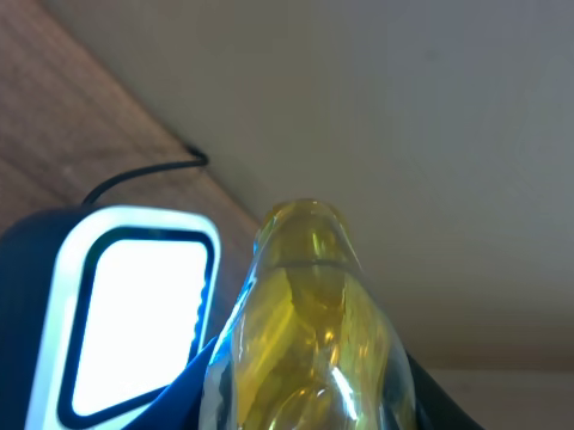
In camera coordinates, the surface at 12,366 has a depth of 0.157 metres.
The surface at 46,207 sits 0.224 metres from the camera.
Of the two, the surface at 199,110 and the surface at 572,384, the one nearest the camera is the surface at 199,110.
